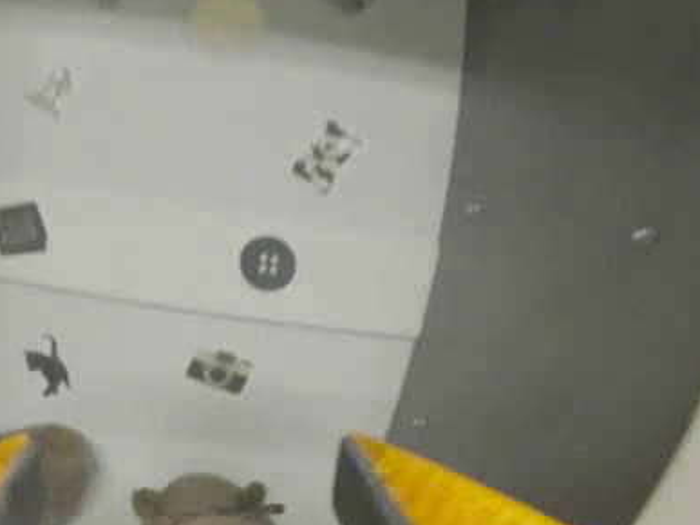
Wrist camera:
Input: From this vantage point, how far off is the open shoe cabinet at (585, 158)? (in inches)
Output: 10.4
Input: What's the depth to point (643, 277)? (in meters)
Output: 0.216
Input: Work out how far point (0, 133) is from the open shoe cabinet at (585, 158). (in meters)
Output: 0.357
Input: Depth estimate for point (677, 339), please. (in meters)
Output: 0.190
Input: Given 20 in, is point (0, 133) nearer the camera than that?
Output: Yes.
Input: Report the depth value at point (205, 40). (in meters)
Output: 0.371
